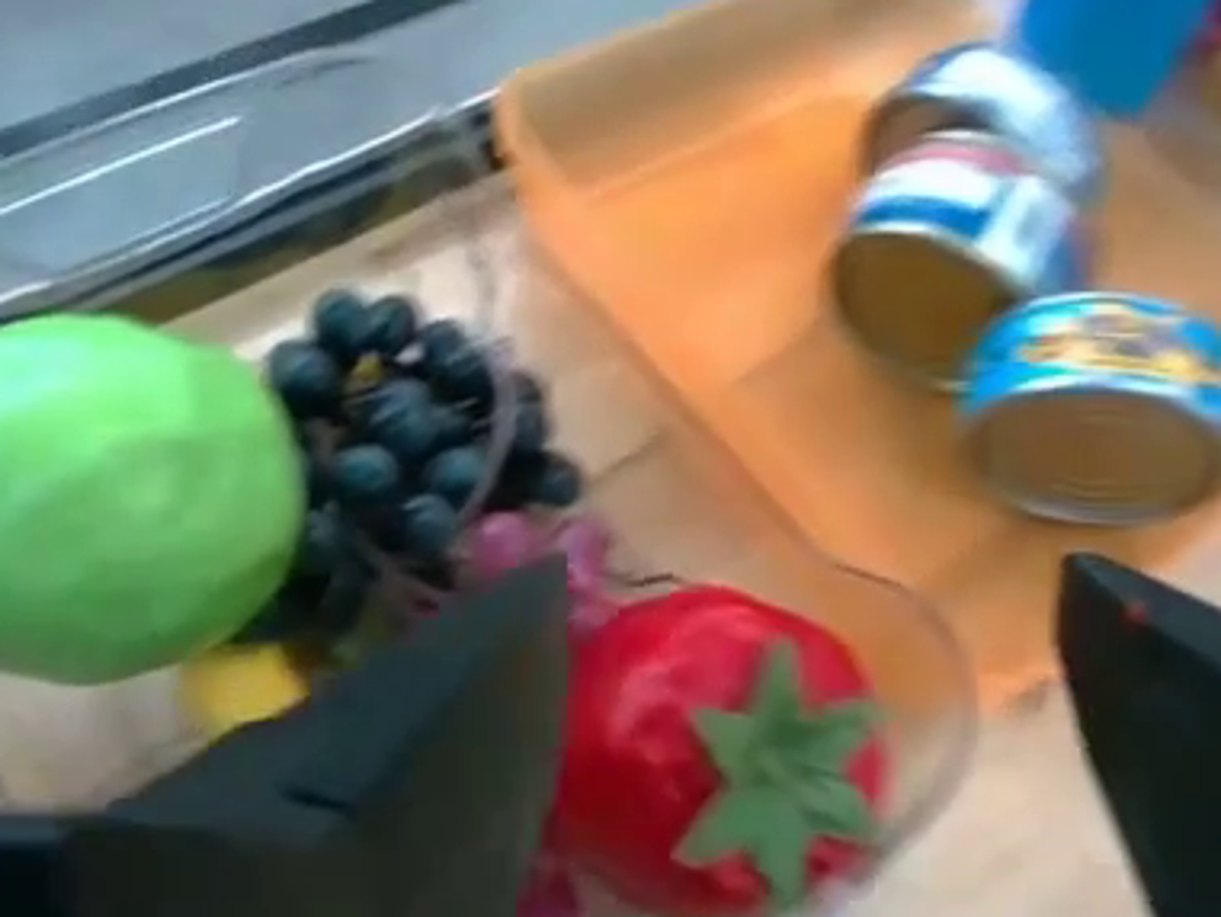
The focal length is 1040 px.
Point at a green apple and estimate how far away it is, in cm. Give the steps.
Position in the image: (104, 434)
Edges: (110, 319), (110, 678)
Size in the image = 678 - 319 = 359 px
Actual size: about 7.6 cm
Depth = focal length * actual size / size in the image = 1040 * 7.6 / 359 = 22.0 cm
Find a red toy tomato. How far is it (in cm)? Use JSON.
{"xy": [725, 742], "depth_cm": 18.8}
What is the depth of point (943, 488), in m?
0.360
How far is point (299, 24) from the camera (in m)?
0.378
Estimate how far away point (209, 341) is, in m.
0.354
